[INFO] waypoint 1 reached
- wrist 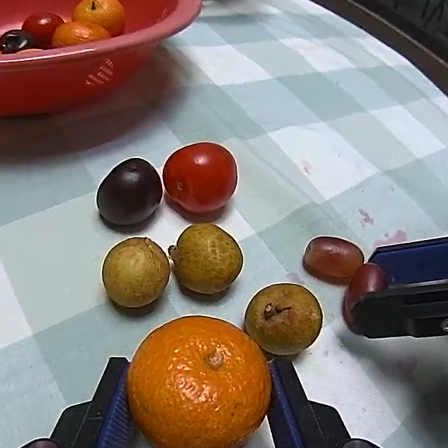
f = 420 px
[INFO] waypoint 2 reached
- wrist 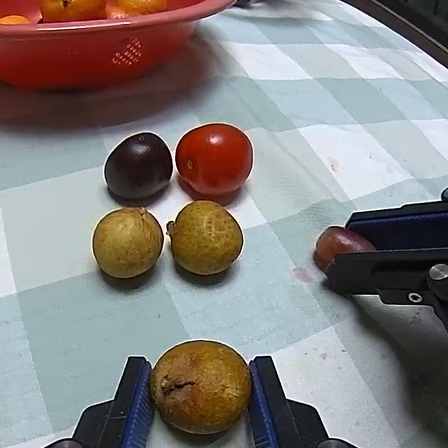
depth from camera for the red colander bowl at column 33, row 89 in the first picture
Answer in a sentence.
From the look of it, the red colander bowl at column 33, row 89 in the first picture is 179 mm from the camera.
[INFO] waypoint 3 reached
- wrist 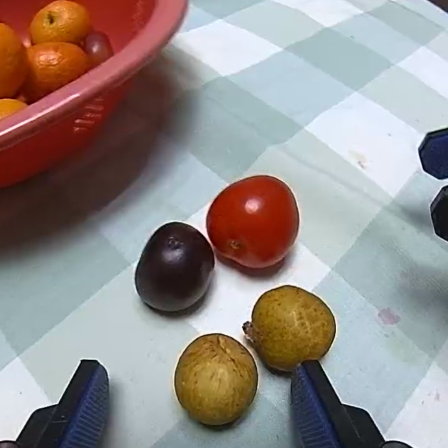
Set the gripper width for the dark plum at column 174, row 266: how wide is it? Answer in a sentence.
The physical width of the dark plum at column 174, row 266 comes out to 25 mm.
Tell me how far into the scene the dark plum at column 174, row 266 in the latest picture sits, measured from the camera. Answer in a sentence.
Looking through the camera, the dark plum at column 174, row 266 in the latest picture is about 131 mm away.
